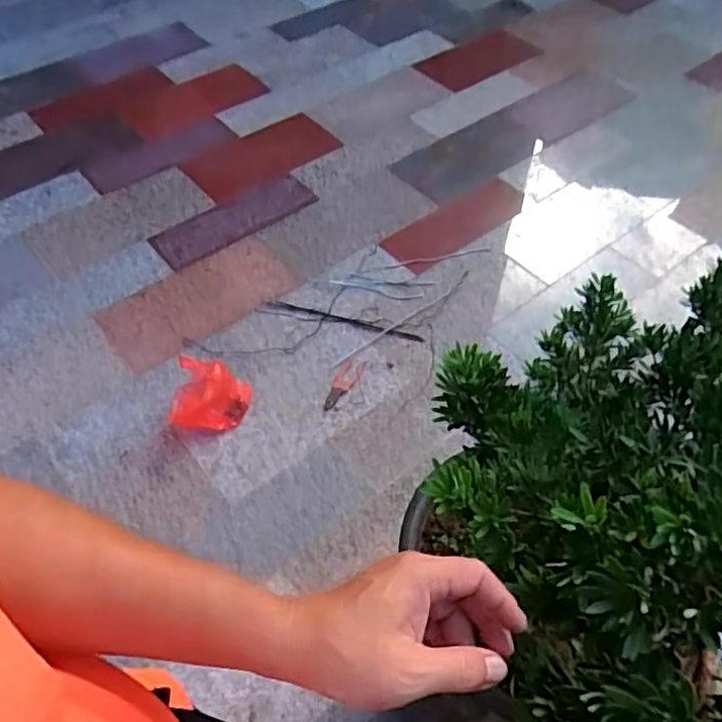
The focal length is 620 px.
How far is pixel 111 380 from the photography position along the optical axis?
66.06 inches

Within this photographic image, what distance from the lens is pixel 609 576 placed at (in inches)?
14.02

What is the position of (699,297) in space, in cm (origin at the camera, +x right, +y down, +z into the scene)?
(50.1, -9.4, 93.5)

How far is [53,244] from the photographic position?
194.2 centimetres

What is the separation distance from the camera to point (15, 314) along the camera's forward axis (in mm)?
1815

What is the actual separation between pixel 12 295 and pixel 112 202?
47.2 centimetres

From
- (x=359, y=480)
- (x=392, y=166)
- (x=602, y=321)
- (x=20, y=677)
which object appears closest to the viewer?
(x=20, y=677)

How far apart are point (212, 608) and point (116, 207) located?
1.998 metres

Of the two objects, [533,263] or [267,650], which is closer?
[267,650]

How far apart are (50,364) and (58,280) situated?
307 mm

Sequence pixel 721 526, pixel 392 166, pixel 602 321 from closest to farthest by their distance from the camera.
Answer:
1. pixel 721 526
2. pixel 602 321
3. pixel 392 166

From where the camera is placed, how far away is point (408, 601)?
34.9cm

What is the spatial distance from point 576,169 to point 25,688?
262.2 centimetres

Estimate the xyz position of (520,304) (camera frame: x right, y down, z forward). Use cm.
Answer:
(50.0, -17.6, 196.4)

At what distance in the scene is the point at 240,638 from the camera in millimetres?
354

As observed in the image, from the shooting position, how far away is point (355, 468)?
1554 mm

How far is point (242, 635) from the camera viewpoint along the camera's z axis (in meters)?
0.353

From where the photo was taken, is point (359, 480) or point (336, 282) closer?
point (359, 480)

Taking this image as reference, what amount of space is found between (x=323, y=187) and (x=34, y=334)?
43.85 inches

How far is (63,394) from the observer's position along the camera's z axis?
1666 mm

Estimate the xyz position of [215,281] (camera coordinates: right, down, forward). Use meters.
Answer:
(-0.460, -0.250, 1.947)

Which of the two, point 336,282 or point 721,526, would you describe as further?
point 336,282

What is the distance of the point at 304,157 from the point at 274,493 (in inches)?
53.40
